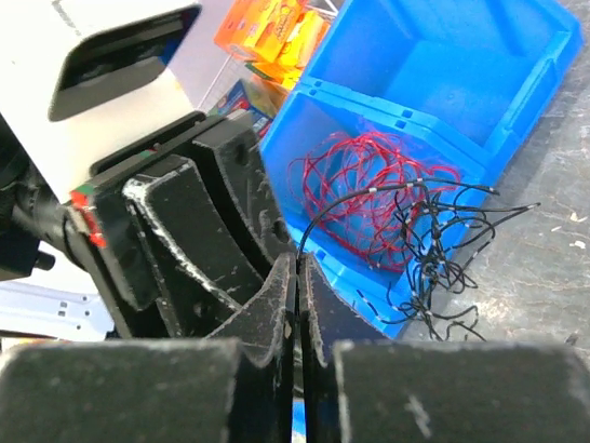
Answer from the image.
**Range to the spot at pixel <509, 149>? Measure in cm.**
I'd say 38.6 centimetres.

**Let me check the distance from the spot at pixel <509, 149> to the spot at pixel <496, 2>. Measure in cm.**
approx 13.8 centimetres

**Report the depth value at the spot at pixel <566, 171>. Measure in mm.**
The spot at pixel <566, 171> sits about 383 millimetres away.

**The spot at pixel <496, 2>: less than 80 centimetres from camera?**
yes

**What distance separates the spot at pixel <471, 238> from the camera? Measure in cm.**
42.2 centimetres.

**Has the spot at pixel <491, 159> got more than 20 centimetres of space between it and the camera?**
yes

